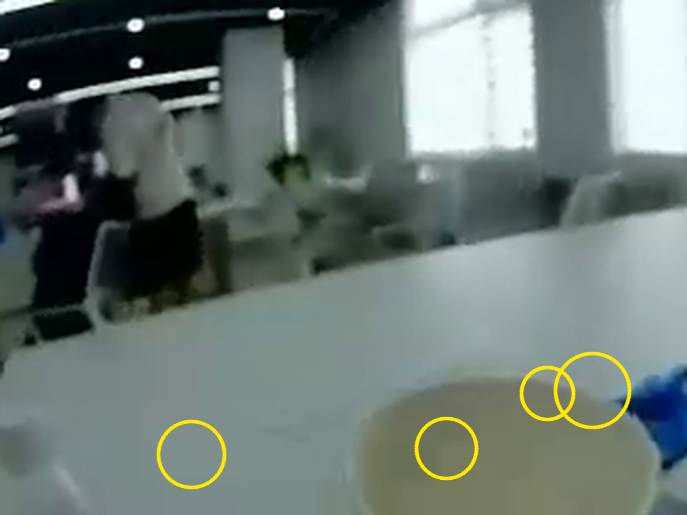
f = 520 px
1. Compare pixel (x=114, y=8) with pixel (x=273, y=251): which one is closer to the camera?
pixel (x=273, y=251)
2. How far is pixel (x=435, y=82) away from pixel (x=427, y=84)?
0.13 meters
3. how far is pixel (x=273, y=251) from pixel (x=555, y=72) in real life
2.05 meters
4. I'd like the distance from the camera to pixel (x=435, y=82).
4.26 meters
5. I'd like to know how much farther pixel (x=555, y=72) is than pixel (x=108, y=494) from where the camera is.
2.52 meters
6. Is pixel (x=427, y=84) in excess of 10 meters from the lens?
no
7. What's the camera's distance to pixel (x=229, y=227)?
2.97 meters
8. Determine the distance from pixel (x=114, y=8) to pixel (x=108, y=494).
5.17 meters
